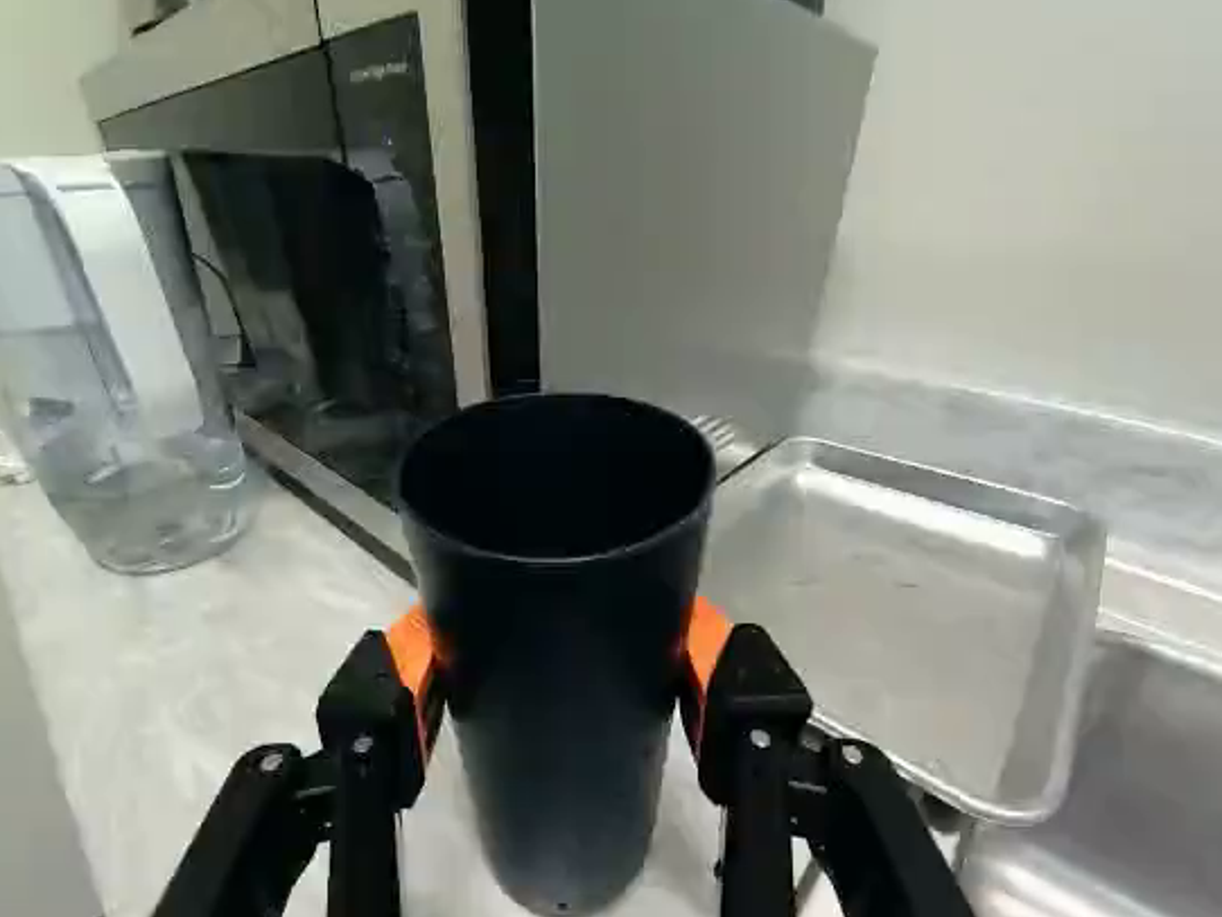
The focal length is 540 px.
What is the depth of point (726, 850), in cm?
10.3
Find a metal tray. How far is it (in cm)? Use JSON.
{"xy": [897, 599], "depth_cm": 35.8}
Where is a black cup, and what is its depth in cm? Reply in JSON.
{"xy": [559, 714], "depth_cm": 12.3}
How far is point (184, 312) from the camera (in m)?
0.34
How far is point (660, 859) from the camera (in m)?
0.22
